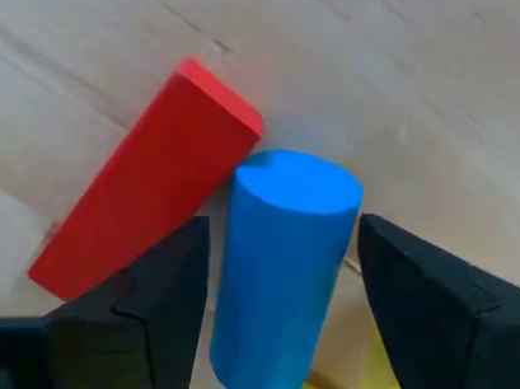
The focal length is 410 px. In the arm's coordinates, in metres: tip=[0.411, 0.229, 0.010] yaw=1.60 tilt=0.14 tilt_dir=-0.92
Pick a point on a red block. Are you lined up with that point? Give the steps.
Red block: at (140, 206)
Going straight down, the gripper lands at: (289, 232)
Error right in the picture ≈ -0.038 m
Error up in the picture ≈ 0.009 m
Picture right, in the arm's axes = (cos(yaw), sin(yaw)) = (cos(1.60), sin(1.60)) = (-0.029, 1.000)
Picture up, in the arm's axes = (-sin(yaw), cos(yaw)) = (-1.000, -0.029)
Move = error right · picture right + error up · picture up = -0.038 · (-0.029, 1.000) + 0.009 · (-1.000, -0.029) = (-0.008, -0.038) m
Goal = tip + move = (0.411, 0.229) + (-0.008, -0.038) = (0.403, 0.191) m
Distance to move = √((-0.008)² + (-0.038)²) = 0.039 m
Lined up (within 0.02 m)? 0.039 ≥ 0.02, so no
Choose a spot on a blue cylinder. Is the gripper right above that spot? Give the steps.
Blue cylinder: at (279, 254)
Going straight down, the gripper lands at: (289, 232)
Error right in the picture ≈ -0.002 m
Error up in the picture ≈ 0.006 m (measured parallel to the ground, though from here the point appears below the landing spot)
Picture right, in the arm's axes = (cos(yaw), sin(yaw)) = (cos(1.60), sin(1.60)) = (-0.029, 1.000)
Picture up, in the arm's axes = (-sin(yaw), cos(yaw)) = (-1.000, -0.029)
Move = error right · picture right + error up · picture up = -0.002 · (-0.029, 1.000) + 0.006 · (-1.000, -0.029) = (-0.006, -0.002) m
Goal = tip + move = (0.411, 0.229) + (-0.006, -0.002) = (0.405, 0.227) m
Distance to move = √((-0.006)² + (-0.002)²) = 0.006 m
Lined up (within 0.02 m)? 0.006 < 0.02, so yes
